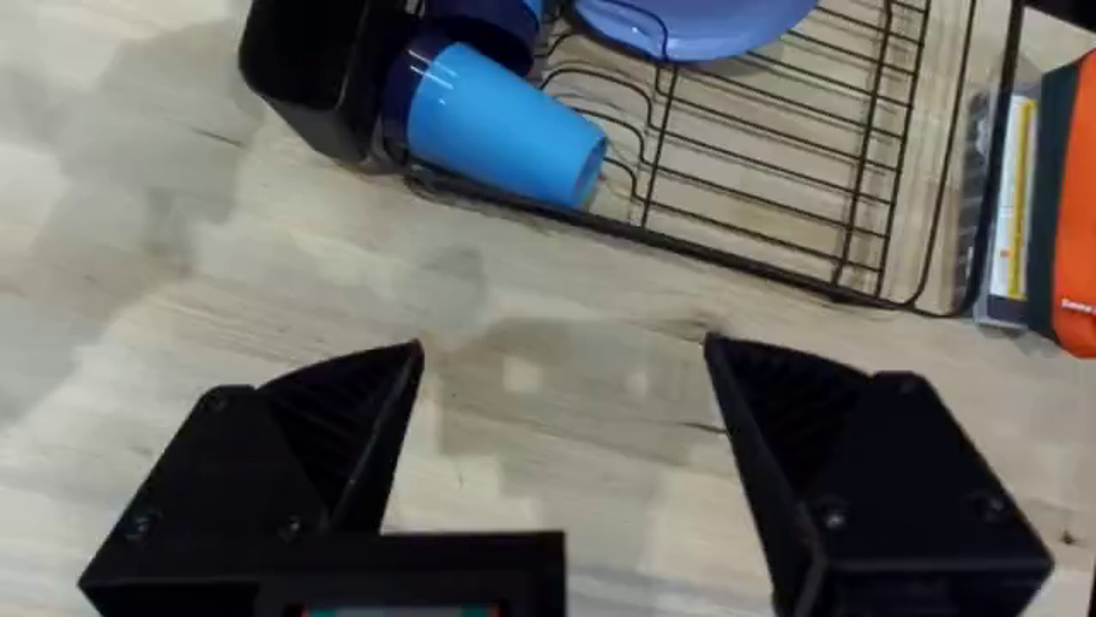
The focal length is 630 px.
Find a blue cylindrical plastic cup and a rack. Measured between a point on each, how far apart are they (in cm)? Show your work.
Blue cylindrical plastic cup: at (473, 120), depth ~ 35.3 cm
Rack: at (781, 173), depth ~ 48.2 cm
Difference across the image ~ 22.0 cm
Depth difference = 48.2 - 35.3 = 12.9 cm
Distance = sqrt(difference across the image**2 + depth difference**2) = sqrt(22.0**2 + 12.9**2) = 25.5 cm
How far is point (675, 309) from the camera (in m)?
0.461
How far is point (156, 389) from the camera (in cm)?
40.9
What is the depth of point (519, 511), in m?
0.435
